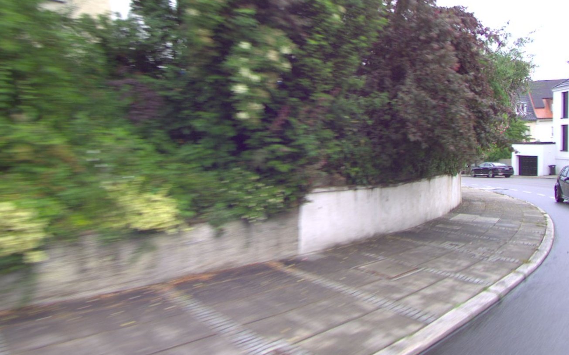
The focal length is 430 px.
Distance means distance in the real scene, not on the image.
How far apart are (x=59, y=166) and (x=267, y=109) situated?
9.27ft

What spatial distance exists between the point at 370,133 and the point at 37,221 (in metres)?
5.78

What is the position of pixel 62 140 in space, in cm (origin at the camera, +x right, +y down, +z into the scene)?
(-237, -39, 448)

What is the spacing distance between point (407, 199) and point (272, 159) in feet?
14.4

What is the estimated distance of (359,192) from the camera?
24.8 feet

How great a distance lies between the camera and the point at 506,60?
34.8ft

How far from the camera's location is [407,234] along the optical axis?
833 cm

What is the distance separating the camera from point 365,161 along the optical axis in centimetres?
762

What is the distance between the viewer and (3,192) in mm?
3595

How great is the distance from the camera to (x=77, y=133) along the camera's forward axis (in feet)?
16.4

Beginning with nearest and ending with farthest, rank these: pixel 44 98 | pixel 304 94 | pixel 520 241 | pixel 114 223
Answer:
pixel 114 223
pixel 44 98
pixel 304 94
pixel 520 241

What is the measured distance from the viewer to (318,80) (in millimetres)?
5804

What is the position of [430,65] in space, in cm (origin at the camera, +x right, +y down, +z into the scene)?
(228, -170, 689)

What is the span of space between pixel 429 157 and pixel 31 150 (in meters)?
8.24

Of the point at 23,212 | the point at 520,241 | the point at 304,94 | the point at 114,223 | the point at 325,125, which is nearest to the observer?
the point at 23,212

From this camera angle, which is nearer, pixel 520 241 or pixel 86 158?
pixel 86 158

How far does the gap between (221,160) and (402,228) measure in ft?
15.2

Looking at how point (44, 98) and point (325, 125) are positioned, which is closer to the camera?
point (44, 98)

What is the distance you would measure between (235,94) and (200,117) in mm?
2011

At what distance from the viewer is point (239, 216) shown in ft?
17.8

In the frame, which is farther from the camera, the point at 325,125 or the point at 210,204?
the point at 325,125

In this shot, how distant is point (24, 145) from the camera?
12.7 ft

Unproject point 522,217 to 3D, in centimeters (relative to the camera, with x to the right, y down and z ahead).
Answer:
(620, 100, 1177)
